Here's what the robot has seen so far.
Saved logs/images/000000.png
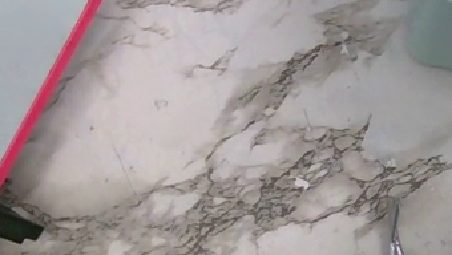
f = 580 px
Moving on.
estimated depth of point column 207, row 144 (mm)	352
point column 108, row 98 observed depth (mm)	365
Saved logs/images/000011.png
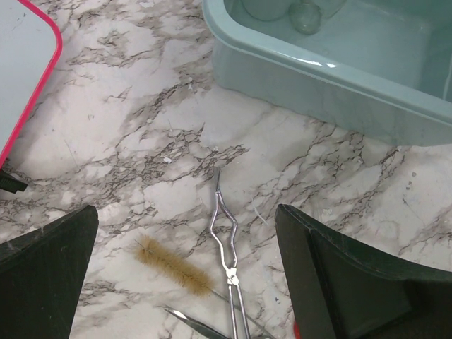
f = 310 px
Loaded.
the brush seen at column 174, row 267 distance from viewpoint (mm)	309
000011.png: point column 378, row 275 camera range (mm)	69
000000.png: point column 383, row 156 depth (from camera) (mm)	337
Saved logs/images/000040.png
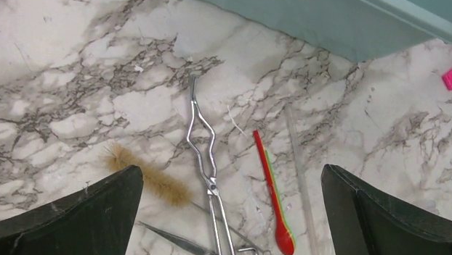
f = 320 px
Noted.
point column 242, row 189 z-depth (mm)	344
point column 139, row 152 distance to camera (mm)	322
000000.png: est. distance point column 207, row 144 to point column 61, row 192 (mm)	87
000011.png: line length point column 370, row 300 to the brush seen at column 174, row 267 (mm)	262
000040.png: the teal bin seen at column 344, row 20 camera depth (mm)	297
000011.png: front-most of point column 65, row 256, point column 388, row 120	point column 65, row 256
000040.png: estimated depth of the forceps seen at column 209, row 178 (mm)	333
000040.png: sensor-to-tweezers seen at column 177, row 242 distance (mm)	310
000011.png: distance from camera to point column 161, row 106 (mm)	337
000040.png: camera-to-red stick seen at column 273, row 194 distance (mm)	349
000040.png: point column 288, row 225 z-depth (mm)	353
